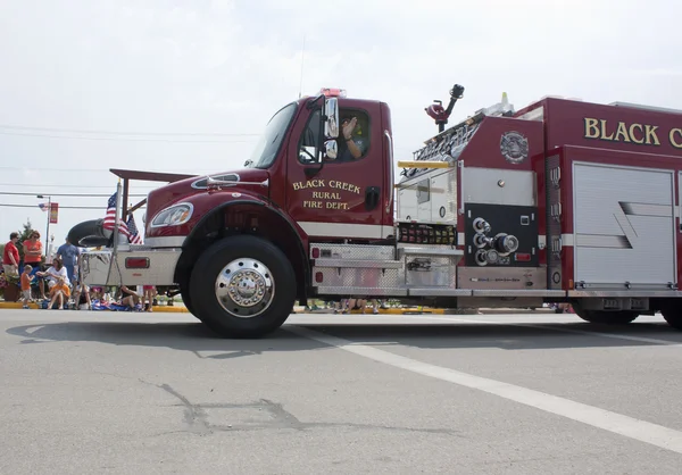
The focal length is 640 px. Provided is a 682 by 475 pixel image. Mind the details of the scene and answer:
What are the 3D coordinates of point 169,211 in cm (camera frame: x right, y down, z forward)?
(-195, -29, 732)

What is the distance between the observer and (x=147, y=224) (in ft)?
25.1

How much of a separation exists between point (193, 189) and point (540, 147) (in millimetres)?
4832

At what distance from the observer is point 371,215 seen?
799cm

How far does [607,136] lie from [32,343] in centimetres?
793

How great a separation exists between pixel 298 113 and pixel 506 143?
2.99 m

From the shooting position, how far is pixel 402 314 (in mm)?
15852

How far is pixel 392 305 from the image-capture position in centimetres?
1850

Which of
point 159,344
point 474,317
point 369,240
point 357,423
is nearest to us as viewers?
point 357,423

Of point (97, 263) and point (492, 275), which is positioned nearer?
point (97, 263)

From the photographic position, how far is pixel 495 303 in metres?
8.75

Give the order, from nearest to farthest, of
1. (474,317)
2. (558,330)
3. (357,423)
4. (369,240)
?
(357,423), (369,240), (558,330), (474,317)

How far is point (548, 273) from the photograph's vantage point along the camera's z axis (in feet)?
29.1

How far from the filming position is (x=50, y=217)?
39.5m

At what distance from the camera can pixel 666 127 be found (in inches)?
382

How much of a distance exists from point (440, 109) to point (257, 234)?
4.25 meters

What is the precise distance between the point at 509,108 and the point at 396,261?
10.7ft

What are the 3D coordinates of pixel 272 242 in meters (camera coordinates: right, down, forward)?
(-0.83, 0.06, 7.74)

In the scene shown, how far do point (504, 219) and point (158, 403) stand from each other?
19.4 feet

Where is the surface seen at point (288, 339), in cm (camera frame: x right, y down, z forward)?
(-62, 119, 749)

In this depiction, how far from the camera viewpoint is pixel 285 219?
24.6 feet

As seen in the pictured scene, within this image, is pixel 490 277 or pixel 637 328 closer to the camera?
pixel 490 277
